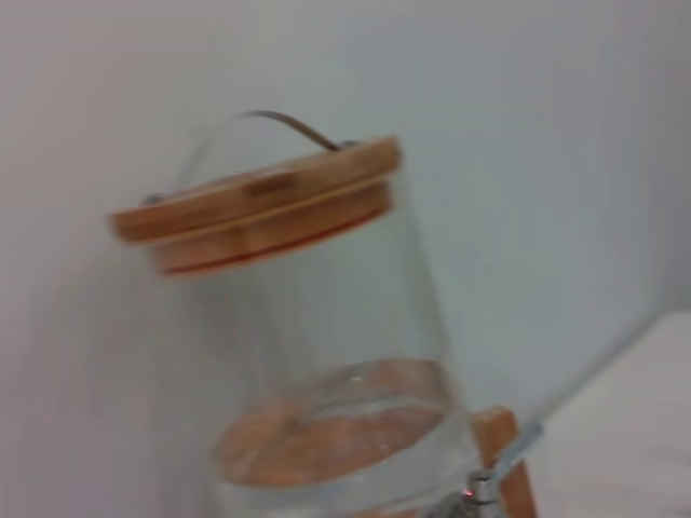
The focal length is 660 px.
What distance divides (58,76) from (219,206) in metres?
0.159

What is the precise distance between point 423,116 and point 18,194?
0.307 m

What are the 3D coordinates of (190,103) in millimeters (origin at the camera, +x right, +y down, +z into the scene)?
(-87, -94, 391)

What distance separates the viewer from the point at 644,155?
2.492 feet

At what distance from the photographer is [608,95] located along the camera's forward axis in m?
0.705

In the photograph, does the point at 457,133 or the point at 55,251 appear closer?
the point at 55,251

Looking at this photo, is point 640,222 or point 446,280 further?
point 640,222

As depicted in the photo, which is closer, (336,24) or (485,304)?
(336,24)

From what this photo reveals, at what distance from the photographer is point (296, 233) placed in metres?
0.281

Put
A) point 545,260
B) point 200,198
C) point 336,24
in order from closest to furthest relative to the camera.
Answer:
point 200,198 < point 336,24 < point 545,260

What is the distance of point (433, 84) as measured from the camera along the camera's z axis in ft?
1.713

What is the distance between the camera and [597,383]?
71.9cm

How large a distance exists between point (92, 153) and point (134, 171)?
0.080 feet

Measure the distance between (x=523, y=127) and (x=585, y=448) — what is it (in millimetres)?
304

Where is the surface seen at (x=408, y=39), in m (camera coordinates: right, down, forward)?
(0.053, -0.167, 0.495)

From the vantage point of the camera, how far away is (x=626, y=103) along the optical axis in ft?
2.388

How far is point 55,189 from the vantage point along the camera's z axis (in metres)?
0.371

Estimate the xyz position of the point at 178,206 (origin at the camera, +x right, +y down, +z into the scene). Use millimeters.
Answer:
(-67, -23, 277)

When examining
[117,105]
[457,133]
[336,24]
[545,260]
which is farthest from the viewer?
[545,260]

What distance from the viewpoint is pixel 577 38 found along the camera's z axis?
64.1 centimetres

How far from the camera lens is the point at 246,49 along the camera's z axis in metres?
0.402

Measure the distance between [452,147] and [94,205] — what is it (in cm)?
30.5

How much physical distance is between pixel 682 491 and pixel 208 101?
464mm
